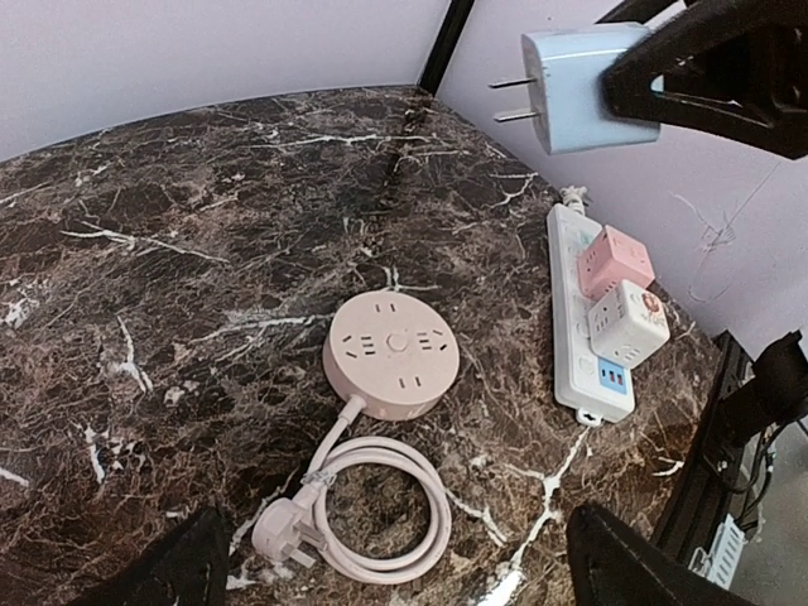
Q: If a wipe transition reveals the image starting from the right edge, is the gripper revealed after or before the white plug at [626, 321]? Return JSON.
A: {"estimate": "after"}
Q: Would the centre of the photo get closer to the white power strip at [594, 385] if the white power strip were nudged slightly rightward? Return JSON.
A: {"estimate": "no"}
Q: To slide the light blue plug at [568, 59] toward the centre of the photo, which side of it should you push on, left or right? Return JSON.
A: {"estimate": "right"}
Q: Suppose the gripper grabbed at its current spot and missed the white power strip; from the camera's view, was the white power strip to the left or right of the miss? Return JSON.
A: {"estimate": "right"}
